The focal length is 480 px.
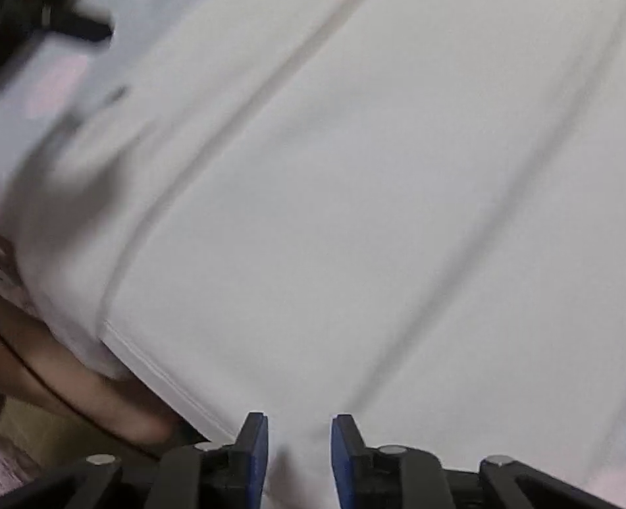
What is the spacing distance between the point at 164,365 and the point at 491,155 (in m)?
0.18

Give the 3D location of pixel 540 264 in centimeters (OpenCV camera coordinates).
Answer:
(9.5, 0.2, 19.2)

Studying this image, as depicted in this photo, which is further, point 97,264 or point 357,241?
point 97,264

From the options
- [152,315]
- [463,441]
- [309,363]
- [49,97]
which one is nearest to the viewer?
[463,441]

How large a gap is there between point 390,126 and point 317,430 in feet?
0.49

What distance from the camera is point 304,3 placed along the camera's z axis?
0.30 m

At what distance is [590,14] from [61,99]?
0.39 m

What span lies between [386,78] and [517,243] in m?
0.12

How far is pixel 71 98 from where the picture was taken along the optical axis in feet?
1.12

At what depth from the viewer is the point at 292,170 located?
245 mm

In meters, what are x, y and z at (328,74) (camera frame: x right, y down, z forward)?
(0.009, -0.102, 0.268)

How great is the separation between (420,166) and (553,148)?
6.6 cm

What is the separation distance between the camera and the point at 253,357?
0.21 m

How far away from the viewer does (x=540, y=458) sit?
16.1cm

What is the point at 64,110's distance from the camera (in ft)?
1.11

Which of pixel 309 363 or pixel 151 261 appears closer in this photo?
pixel 309 363

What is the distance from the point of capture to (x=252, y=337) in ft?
0.70

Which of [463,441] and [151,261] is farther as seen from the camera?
[151,261]

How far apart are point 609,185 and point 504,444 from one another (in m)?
0.13

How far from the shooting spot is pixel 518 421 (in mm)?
169

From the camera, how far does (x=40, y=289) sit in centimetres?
27.5

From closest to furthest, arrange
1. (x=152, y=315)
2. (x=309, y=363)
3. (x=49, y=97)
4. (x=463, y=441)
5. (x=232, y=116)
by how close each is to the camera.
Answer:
(x=463, y=441) < (x=309, y=363) < (x=152, y=315) < (x=232, y=116) < (x=49, y=97)

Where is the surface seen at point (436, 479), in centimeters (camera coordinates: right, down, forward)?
(2.2, 3.8, 7.8)
